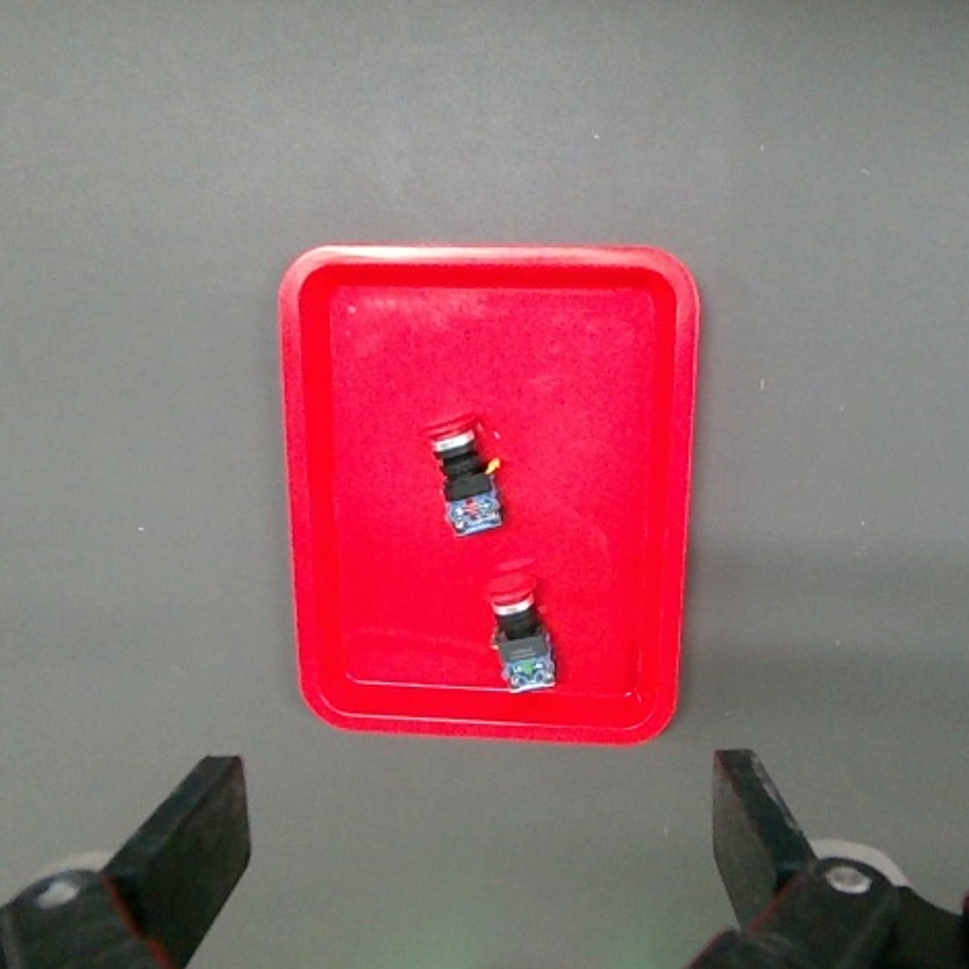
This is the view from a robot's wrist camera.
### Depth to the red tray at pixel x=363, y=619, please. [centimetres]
57.9 centimetres

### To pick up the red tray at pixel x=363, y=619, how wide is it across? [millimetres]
269 millimetres

